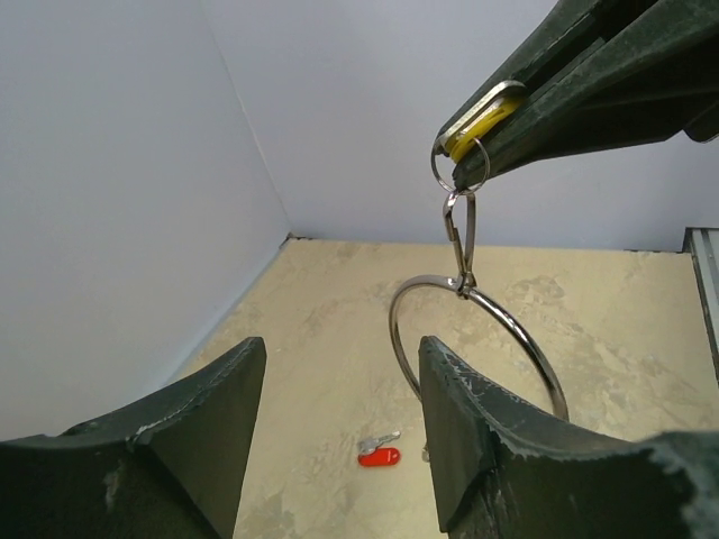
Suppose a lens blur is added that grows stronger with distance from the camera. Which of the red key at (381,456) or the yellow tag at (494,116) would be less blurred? the yellow tag
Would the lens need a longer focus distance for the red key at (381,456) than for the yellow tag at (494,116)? yes
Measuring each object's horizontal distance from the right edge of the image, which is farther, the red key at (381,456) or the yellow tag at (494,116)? the red key
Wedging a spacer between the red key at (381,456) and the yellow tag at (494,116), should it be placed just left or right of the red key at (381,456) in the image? right
